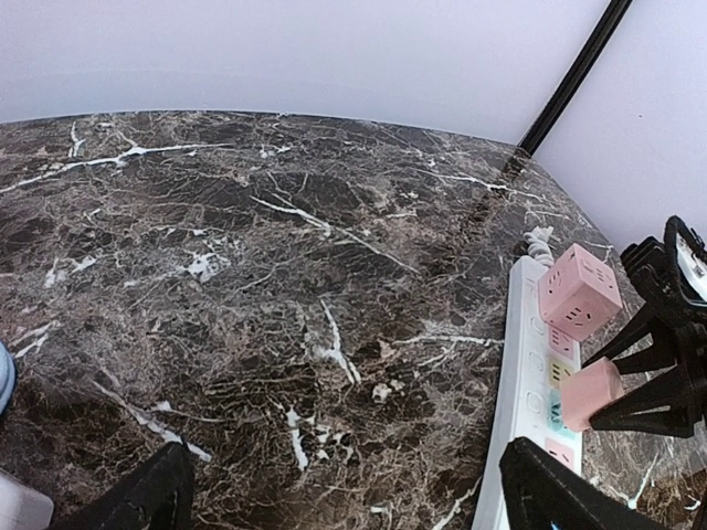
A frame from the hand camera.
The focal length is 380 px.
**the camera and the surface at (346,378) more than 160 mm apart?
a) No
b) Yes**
b

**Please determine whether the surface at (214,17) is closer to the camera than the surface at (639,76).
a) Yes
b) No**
a

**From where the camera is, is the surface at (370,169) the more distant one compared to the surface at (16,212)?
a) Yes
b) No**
a

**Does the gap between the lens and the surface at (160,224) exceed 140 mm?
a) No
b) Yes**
b

